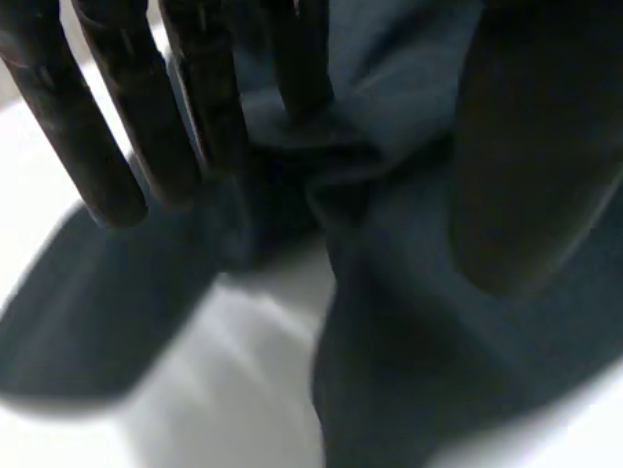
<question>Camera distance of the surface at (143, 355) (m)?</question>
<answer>about 0.231m</answer>
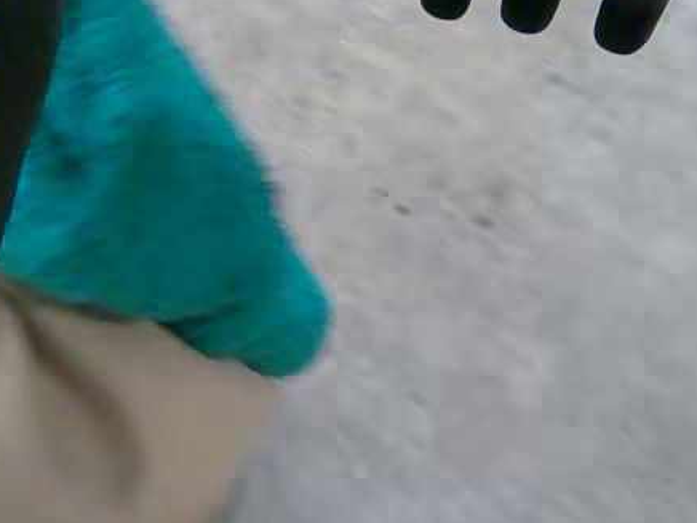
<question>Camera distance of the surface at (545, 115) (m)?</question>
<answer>about 0.563m</answer>
